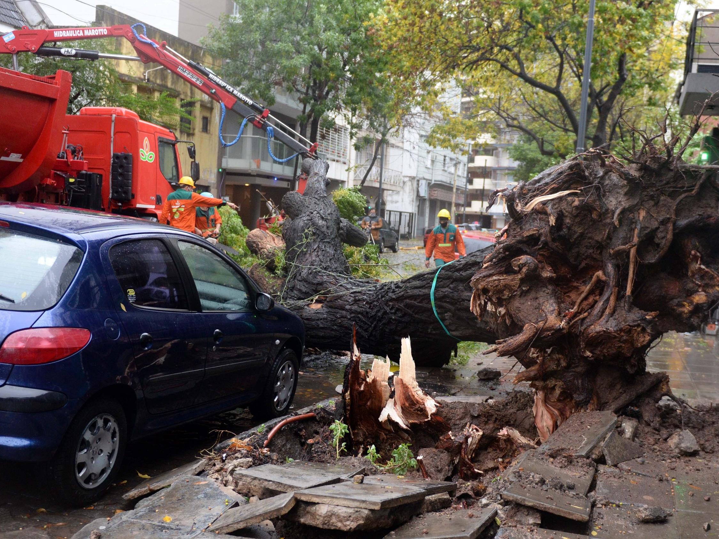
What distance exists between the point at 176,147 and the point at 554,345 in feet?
35.1

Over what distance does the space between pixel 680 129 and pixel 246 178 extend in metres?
30.0

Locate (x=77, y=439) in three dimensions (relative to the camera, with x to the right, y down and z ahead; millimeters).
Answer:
(-1619, 973, 4102)

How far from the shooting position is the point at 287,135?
49.6ft

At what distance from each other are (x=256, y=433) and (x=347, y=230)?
19.1 ft

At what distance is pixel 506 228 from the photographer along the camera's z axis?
5446 millimetres

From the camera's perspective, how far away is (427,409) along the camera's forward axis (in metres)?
5.18

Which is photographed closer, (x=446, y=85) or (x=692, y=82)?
(x=692, y=82)

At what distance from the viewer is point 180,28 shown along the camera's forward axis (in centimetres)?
3421

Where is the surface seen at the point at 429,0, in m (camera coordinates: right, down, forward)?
(1.56, -6.05, 16.04)

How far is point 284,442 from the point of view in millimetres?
5068

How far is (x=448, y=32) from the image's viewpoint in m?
16.3

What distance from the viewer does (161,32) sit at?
25.1m

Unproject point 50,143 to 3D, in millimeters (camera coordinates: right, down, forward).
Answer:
(-3792, -1545, 8785)

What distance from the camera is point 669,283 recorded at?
5353 mm

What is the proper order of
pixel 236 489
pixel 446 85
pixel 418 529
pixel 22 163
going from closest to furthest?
1. pixel 418 529
2. pixel 236 489
3. pixel 22 163
4. pixel 446 85

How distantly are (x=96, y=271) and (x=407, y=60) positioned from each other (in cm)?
1396

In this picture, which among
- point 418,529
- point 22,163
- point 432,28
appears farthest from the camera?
point 432,28

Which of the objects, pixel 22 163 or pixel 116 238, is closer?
pixel 116 238

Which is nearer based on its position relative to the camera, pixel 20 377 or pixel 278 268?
pixel 20 377

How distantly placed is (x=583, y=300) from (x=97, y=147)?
10114 mm

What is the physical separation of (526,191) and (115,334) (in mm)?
3156

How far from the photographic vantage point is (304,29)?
82.5ft
